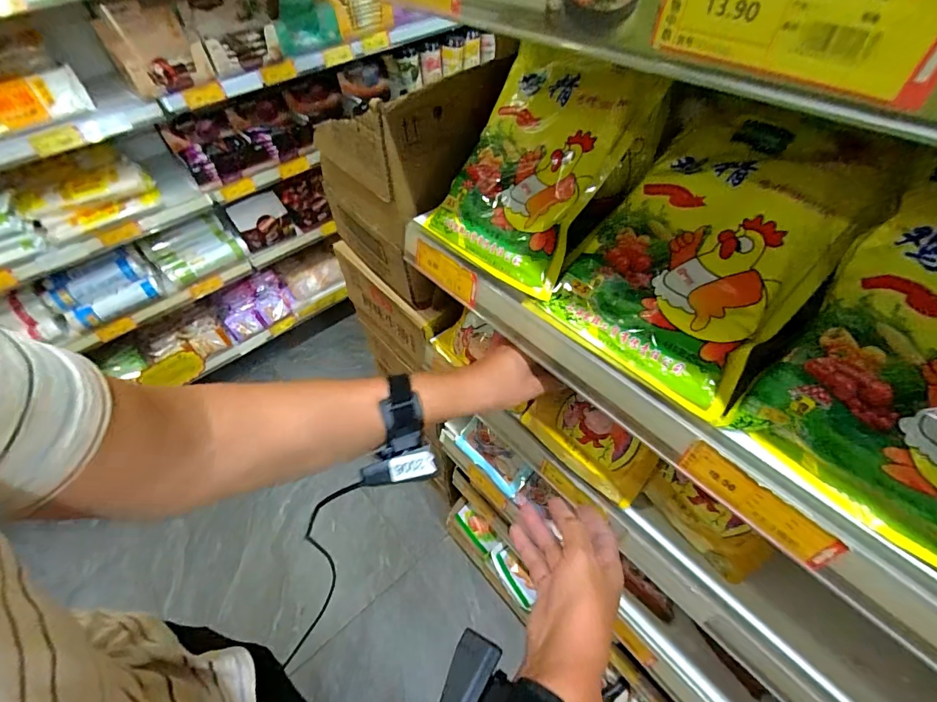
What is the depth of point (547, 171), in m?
0.384
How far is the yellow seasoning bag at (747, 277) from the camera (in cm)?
35.4
